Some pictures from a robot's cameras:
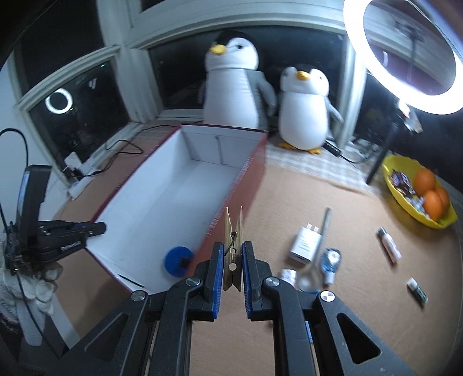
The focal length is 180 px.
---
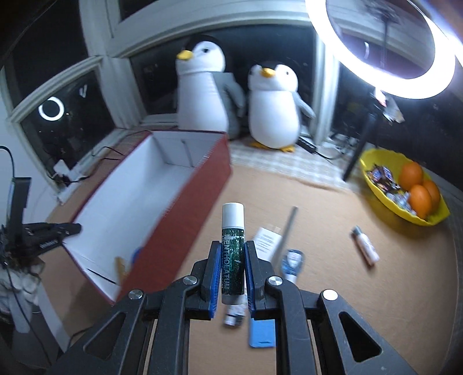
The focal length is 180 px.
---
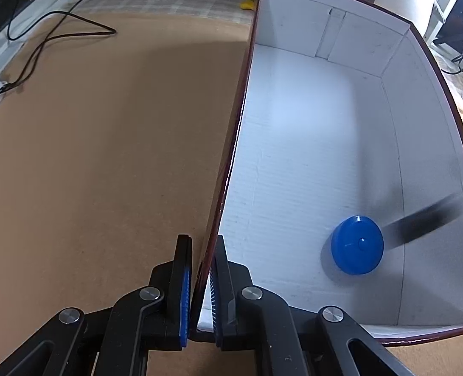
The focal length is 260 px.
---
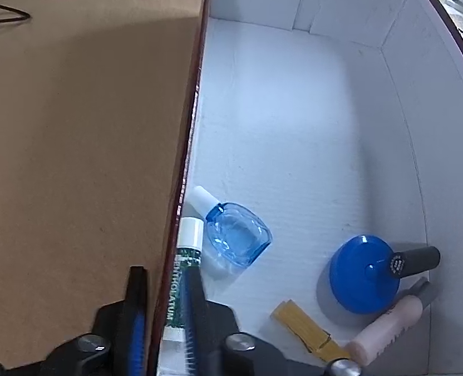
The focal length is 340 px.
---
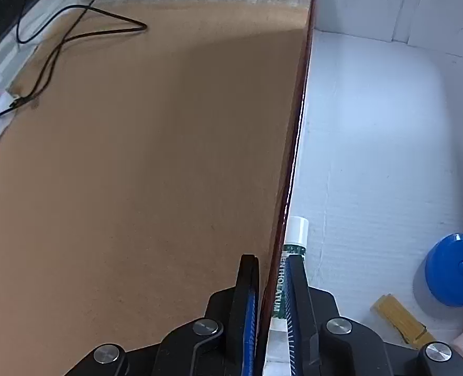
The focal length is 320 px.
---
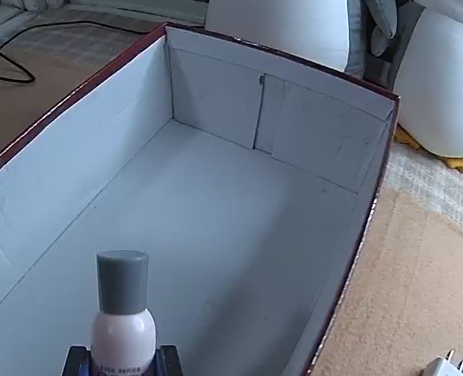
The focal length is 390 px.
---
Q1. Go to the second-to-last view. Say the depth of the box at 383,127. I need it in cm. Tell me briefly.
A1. 23.1 cm.

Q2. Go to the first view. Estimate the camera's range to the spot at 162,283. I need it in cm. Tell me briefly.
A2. Looks like 24.5 cm.

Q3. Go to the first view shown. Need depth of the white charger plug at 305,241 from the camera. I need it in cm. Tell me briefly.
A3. 24.4 cm, roughly.

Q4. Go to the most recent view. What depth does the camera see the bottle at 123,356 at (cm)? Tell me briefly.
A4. 9.9 cm.

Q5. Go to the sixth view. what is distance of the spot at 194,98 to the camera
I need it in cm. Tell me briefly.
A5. The camera is 34.4 cm from the spot at 194,98.

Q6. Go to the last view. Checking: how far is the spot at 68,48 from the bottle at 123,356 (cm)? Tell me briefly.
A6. It comes to 48.2 cm.

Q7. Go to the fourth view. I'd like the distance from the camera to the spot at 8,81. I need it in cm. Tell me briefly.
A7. I'd estimate 23.9 cm.

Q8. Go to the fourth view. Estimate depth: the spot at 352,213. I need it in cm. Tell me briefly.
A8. Its depth is about 23.0 cm.

